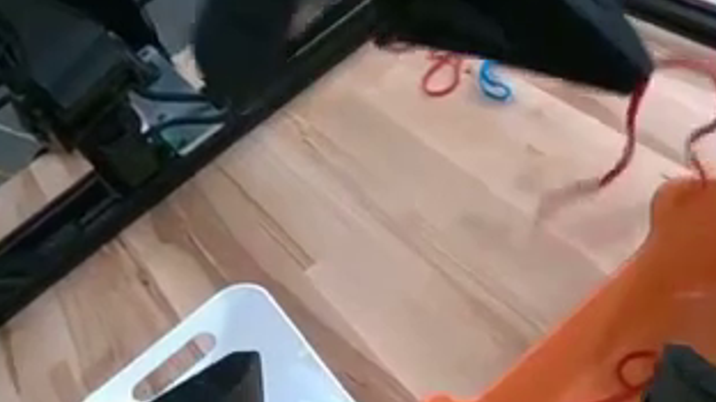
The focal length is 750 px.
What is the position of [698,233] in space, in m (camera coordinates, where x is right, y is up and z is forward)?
(0.177, -0.017, 0.379)

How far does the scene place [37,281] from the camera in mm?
615

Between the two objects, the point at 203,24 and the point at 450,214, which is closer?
the point at 203,24

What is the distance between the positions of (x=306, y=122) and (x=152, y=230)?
0.156 metres

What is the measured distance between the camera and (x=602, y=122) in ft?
1.701

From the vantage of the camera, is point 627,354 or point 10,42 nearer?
point 627,354

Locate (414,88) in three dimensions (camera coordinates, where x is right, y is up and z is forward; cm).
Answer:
(4.7, 9.1, 61.8)

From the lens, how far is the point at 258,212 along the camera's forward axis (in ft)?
1.940

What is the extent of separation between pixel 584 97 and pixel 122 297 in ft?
1.246

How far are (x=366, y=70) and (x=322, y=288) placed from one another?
0.743ft

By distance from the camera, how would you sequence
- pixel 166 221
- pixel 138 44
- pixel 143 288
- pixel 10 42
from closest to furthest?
pixel 10 42, pixel 143 288, pixel 166 221, pixel 138 44

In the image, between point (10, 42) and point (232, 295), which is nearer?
point (232, 295)

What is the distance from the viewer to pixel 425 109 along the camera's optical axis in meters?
0.598

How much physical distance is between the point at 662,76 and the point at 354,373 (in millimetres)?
299

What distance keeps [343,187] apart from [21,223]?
322 mm

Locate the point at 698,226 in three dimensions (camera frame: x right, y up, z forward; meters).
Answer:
(0.176, -0.013, 0.376)

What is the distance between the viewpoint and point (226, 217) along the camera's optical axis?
601 mm

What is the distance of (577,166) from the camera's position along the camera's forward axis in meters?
0.501

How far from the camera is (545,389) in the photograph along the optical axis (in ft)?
1.259

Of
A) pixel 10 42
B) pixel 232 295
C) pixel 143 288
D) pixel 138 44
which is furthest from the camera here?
pixel 138 44

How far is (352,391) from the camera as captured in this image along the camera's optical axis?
0.453m

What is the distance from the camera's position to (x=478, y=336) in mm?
444

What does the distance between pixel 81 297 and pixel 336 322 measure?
9.22 inches
